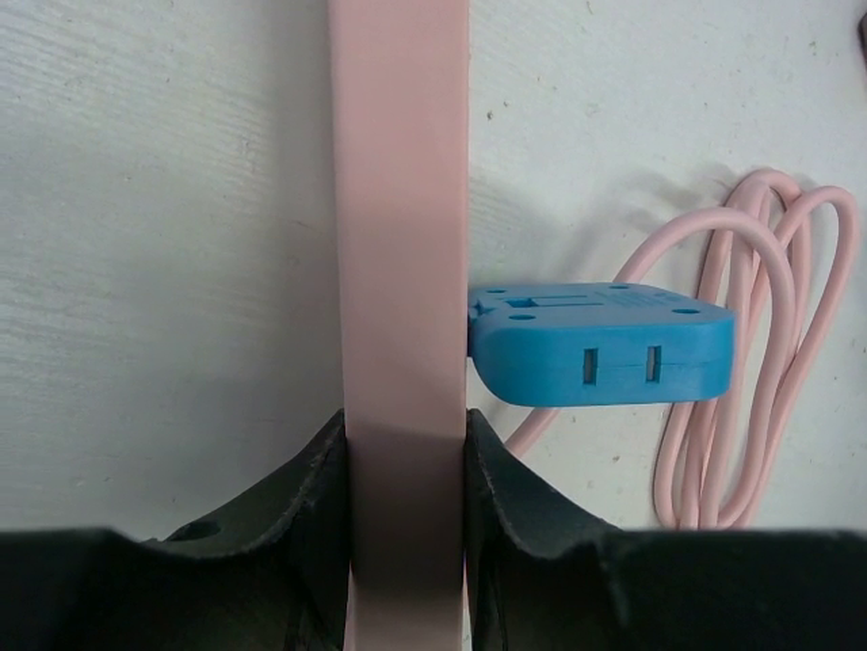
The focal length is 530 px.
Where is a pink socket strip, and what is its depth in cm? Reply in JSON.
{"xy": [401, 244], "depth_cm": 10.5}
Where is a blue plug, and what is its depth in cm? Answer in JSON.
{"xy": [596, 346], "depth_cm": 10.1}
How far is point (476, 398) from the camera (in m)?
0.18
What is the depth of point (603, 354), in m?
0.10
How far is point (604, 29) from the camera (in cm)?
16.8
